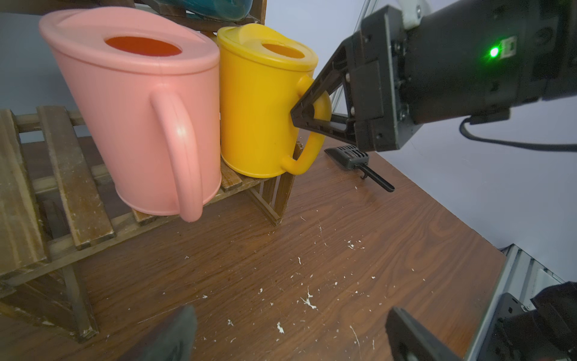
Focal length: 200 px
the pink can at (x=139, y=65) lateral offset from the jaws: left by 3 inches
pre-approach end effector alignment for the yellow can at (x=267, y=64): left by 1 inch / up by 4 inches
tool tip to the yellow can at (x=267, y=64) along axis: 5 inches
